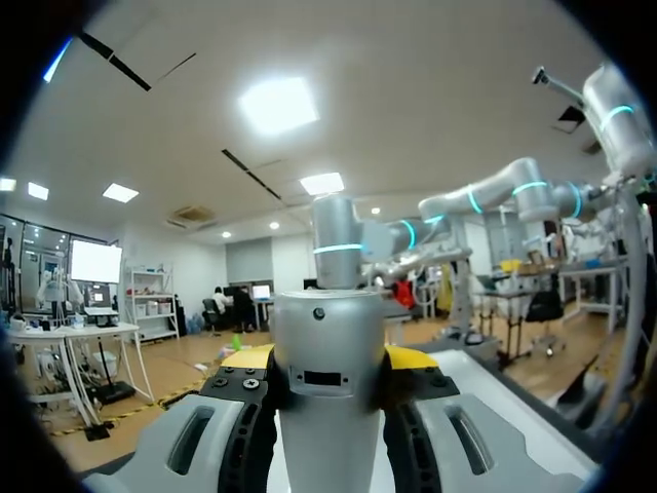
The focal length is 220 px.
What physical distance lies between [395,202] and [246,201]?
2941 mm

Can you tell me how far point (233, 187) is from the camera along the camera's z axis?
10.024 ft

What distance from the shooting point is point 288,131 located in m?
2.08

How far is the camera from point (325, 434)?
6.8cm

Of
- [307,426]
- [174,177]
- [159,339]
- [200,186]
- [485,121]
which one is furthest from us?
[159,339]

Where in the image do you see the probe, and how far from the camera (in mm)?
(329, 380), 74 mm

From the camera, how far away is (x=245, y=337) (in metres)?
4.10

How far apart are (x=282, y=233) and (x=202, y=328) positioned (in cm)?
316.8

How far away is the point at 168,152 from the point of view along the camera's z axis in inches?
72.18

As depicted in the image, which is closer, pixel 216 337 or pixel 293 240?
pixel 216 337

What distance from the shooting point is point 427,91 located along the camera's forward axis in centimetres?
151.9

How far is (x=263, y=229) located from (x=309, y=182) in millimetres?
2250

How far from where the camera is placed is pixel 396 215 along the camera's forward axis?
499.3 centimetres

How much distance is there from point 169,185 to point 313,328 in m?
3.63

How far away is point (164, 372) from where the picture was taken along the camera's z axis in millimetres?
1809

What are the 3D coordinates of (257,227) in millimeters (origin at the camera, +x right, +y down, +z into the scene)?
(-1785, -615, 4859)

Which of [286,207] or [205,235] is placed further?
[205,235]

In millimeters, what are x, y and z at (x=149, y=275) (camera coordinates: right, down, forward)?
(-4035, 482, 3487)
